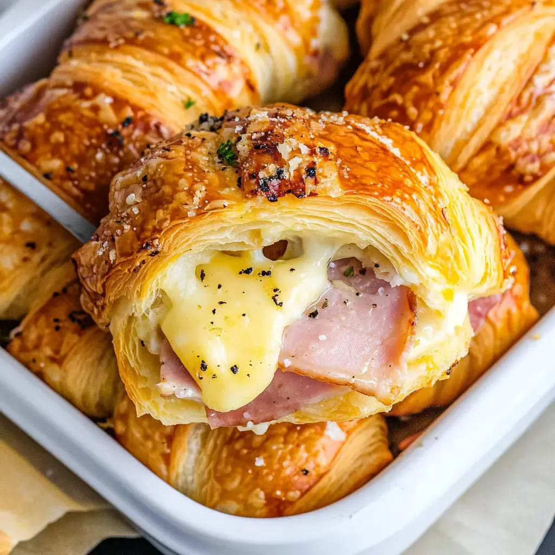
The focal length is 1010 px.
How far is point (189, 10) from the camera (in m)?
0.259
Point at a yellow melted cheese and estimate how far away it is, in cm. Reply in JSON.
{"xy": [239, 315], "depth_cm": 21.1}
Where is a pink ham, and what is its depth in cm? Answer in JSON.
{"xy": [354, 333], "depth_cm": 21.9}
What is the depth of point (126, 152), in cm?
25.0
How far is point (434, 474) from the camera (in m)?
0.224
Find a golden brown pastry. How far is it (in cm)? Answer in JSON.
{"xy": [288, 268], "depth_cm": 21.3}
